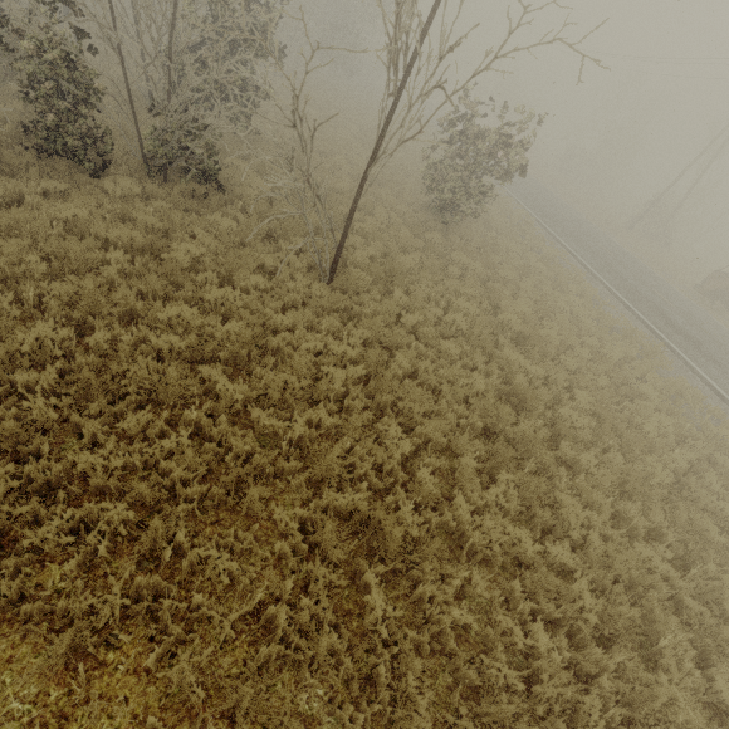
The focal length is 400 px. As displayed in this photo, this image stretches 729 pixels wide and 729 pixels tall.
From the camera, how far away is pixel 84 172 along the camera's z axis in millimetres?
9940

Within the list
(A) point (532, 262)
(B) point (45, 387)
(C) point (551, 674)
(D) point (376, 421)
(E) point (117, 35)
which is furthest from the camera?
(A) point (532, 262)

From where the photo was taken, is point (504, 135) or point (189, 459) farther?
point (504, 135)

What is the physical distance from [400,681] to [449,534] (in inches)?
82.1

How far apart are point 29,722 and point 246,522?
95.1 inches

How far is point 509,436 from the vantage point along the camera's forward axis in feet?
26.0

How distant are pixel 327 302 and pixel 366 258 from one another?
9.78 feet

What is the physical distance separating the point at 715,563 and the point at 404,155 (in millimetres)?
23127

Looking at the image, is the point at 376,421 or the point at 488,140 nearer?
the point at 376,421

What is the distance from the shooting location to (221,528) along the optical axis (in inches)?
201

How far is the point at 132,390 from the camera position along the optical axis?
5798 mm

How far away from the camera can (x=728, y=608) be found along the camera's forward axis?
632 centimetres

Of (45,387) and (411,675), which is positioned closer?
(411,675)

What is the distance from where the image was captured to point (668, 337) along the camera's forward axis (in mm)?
15587

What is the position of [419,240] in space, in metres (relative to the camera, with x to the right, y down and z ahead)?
(1.89, -4.29, 13.78)

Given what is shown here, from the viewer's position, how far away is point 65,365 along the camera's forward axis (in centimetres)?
564

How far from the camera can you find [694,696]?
17.3ft

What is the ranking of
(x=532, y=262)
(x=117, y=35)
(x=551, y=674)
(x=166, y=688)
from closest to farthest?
1. (x=166, y=688)
2. (x=551, y=674)
3. (x=117, y=35)
4. (x=532, y=262)

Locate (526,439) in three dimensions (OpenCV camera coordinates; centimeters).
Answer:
(314, 145, 783)

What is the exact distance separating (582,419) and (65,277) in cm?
1071

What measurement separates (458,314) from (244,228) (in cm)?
592
